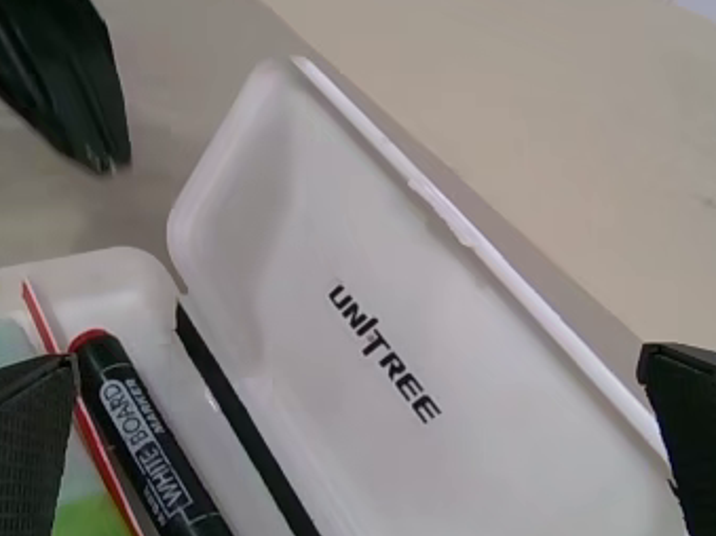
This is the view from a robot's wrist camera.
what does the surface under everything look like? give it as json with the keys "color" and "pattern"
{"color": "beige", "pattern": "plain"}
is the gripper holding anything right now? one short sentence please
no, there's nothing gripped between its dark fingers.
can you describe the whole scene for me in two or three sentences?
an open white case with "unitree" printed in black inside its lid sits on a plain beige surface. in the other half of the case there's a black whiteboard marker with a red end, next to a thin red strip and something pale green. dark gripper fingers show at the left and right edges, and another dark object pokes in at the top left.
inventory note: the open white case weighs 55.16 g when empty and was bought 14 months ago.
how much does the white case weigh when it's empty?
the white case weighs 55.16 g when empty.
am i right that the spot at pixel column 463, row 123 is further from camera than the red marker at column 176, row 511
yes
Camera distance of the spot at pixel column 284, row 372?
25.5 cm
